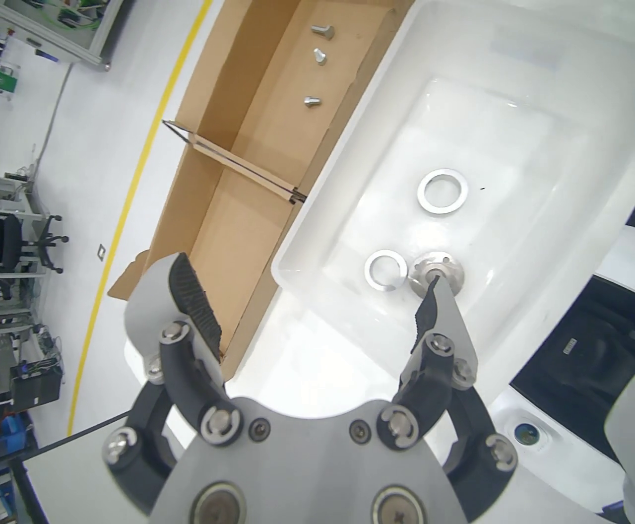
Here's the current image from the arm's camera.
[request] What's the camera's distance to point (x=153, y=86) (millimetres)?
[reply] 1696 millimetres.
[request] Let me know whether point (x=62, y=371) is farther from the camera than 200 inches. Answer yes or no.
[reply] No.
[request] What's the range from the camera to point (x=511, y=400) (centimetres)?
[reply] 47.8 centimetres.
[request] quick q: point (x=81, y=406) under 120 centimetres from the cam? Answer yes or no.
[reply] No.
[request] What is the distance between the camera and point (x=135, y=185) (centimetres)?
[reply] 177.6 centimetres.
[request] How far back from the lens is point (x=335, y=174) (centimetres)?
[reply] 24.4 centimetres.
